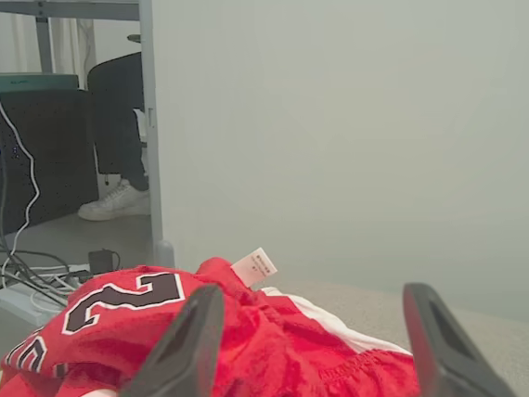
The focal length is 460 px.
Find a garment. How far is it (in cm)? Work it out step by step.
Location: (115, 75)
Endpoints: (113, 60), (120, 174)
Size in the image = sqrt((120 - 113)^2 + (174 - 60)^2) = 114 px
Actual size ≈ 44.7 cm
Depth = focal length * actual size / size in the image = 460 * 44.7 / 114 = 180.4 cm
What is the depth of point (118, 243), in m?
1.66
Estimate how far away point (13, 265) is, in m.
1.39
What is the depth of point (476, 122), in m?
0.69
